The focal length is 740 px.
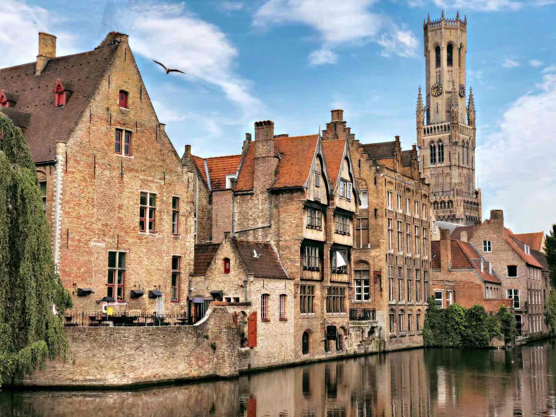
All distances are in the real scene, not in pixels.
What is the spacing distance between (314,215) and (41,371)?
20.0 m

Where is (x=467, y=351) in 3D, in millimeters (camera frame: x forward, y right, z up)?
(56906, 14503, -10984)

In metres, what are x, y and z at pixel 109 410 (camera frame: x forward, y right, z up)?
(26.06, -5.90, -7.08)

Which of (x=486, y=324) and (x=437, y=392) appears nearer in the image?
(x=437, y=392)

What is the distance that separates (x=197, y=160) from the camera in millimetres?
50250

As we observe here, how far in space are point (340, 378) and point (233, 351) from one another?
5.88 metres

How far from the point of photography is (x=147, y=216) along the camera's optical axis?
133ft

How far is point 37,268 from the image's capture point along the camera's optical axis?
2720 centimetres

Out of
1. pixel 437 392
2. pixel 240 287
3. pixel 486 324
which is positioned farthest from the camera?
pixel 486 324

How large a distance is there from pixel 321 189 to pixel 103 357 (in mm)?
19783

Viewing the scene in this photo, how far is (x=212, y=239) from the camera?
1848 inches

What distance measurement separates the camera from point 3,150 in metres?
27.3

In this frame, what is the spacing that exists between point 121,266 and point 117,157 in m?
5.72

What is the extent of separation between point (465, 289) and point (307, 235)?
24828 mm

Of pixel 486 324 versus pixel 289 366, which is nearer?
pixel 289 366

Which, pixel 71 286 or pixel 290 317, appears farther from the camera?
pixel 290 317

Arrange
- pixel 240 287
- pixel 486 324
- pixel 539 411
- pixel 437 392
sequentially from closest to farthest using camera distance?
1. pixel 539 411
2. pixel 437 392
3. pixel 240 287
4. pixel 486 324

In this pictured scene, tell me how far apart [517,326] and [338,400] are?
4511cm

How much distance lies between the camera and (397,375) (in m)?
38.7

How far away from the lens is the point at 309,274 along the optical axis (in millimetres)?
45469

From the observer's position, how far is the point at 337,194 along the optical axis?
48125mm

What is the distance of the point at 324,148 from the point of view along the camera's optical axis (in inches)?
1976

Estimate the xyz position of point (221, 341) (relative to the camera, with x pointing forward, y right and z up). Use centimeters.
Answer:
(3472, -266, -623)
